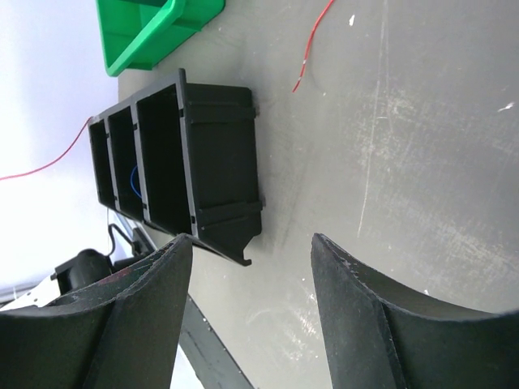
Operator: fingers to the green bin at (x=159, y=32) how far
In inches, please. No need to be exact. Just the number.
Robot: 11
